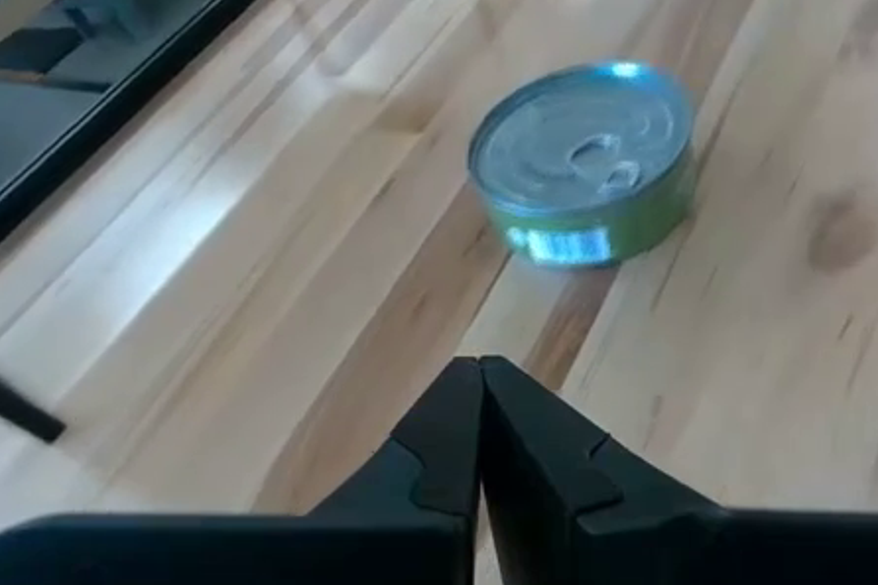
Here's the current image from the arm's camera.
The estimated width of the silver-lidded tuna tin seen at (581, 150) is 83 millimeters.
